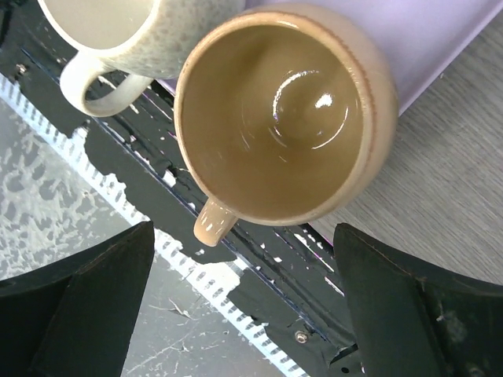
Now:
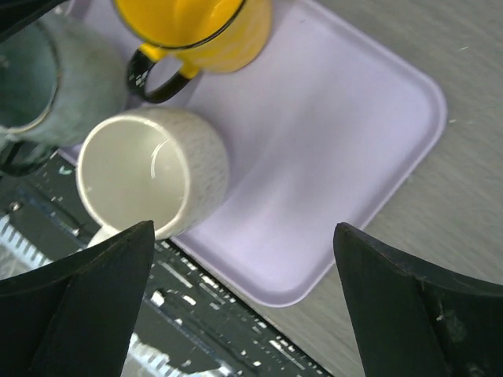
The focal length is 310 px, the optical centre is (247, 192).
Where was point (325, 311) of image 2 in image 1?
[368, 201]
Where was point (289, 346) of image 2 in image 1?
[317, 243]
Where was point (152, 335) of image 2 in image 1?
[163, 218]
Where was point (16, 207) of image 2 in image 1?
[22, 70]
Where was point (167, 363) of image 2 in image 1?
[181, 250]
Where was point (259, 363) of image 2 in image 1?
[280, 259]
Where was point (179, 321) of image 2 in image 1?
[191, 204]
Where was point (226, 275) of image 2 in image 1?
hidden
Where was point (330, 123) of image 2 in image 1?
out of view
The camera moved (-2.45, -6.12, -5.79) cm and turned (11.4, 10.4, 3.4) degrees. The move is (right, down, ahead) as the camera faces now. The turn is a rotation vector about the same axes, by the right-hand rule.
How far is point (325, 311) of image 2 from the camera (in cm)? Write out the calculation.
Same point in image 1: (368, 201)
Lens distortion: small
Corrected for the turn = (368, 201) rotated by (-11.4, -10.4, -3.4) degrees = (311, 256)
Parallax in y = 256 − 311 = -55 px
Pixels from centre = 256 − 192 = 64 px
Depth = (focal length × move down − pixels from centre × move ahead) ÷ parallax = (310 × (-6.12) − 64 × (-5.79)) ÷ (-55) = (-1897.2 − (-370.56)) ÷ (-55) = -1526.64 ÷ (-55) = 27.8 cm
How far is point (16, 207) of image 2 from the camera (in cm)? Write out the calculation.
Same point in image 1: (22, 70)
Lens distortion: small
Corrected for the turn = (22, 70) rotated by (-11.4, -10.4, -3.4) degrees = (-67, 139)
Parallax in x = -67 − 16 = -83 px
Pixels from centre = -67 − 247 = -314 px
Depth = (focal length × move right − pixels from centre × move ahead) ÷ parallax = (310 × (-2.45) − (-314) × (-5.79)) ÷ (-83) = (-759.5 − 1818.06) ÷ (-83) = -2577.56 ÷ (-83) = 31.1 cm
